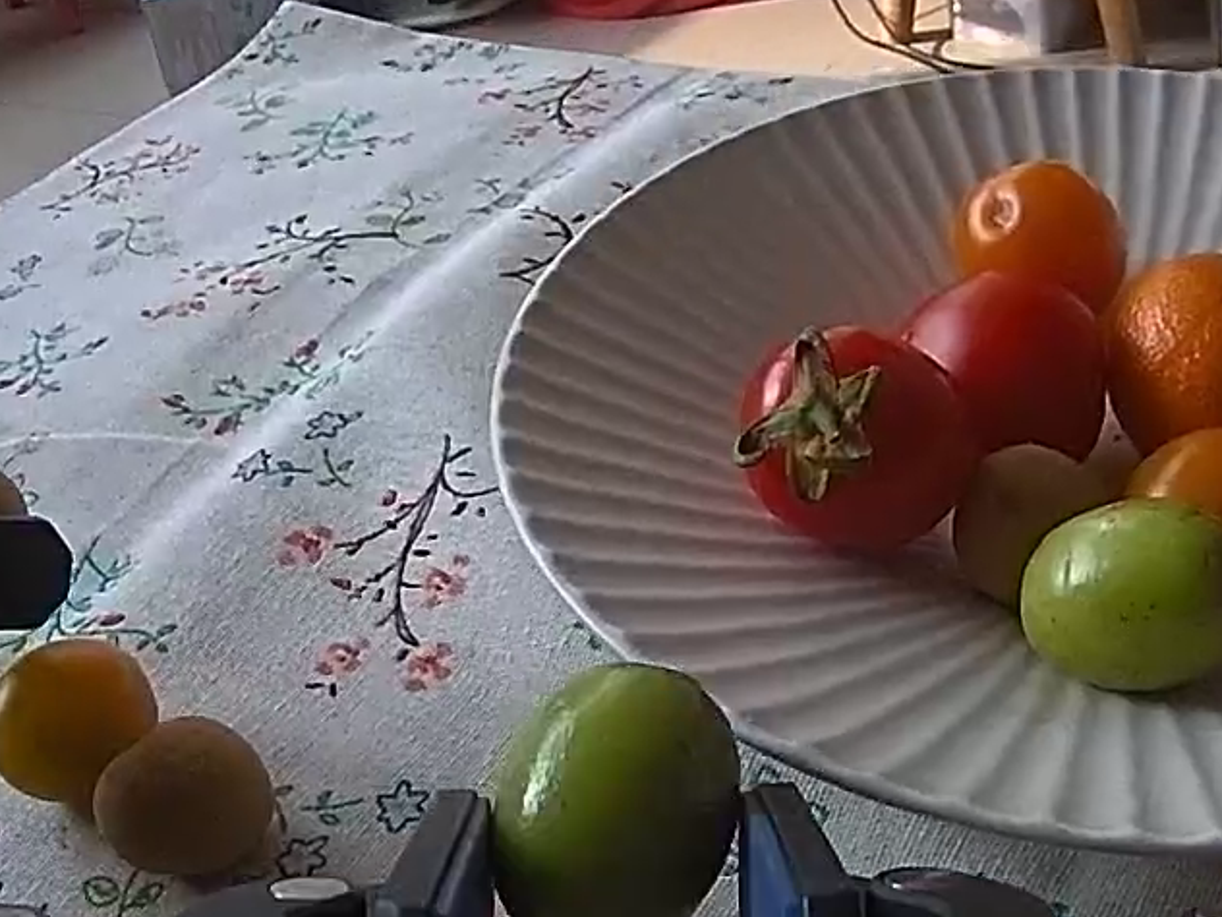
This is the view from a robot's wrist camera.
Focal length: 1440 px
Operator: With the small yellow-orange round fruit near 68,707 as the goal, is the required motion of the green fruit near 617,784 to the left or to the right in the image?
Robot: Left.
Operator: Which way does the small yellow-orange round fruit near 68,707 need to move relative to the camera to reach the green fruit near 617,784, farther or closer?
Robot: Closer.
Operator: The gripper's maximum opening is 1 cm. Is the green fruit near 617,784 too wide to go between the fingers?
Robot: Yep.
